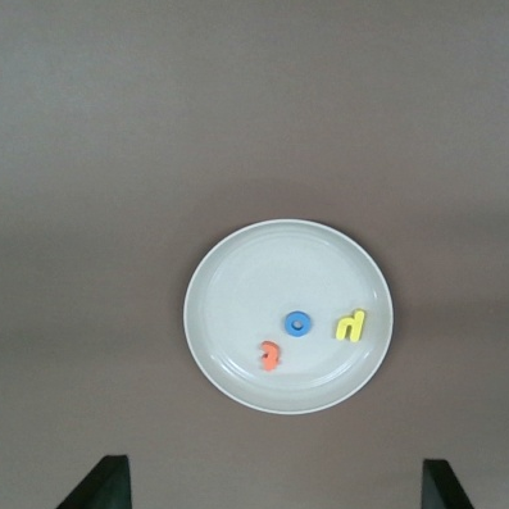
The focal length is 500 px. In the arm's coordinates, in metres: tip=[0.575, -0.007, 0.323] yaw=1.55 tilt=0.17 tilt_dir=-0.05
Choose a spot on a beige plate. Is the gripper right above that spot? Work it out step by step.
Beige plate: at (232, 275)
Going straight down, the gripper lands at: (299, 257)
Offset right in the picture ≈ -0.065 m
Offset up in the picture ≈ -0.015 m
Picture right, in the arm's axes = (cos(yaw), sin(yaw)) = (cos(1.55), sin(1.55)) = (0.021, 1.000)
Picture up, in the arm's axes = (-sin(yaw), cos(yaw)) = (-1.000, 0.021)
Move = offset right × picture right + offset up × picture up = -0.065 × (0.021, 1.000) + (-0.015) × (-1.000, 0.021) = (0.014, -0.065) m
New position = tip + move = (0.575, -0.007) + (0.014, -0.065) = (0.589, -0.072) m
Length of the move = √(0.014² + (-0.065)²) = 0.066 m
Lined up (within 0.02 m)? 0.066 ≥ 0.02, so no
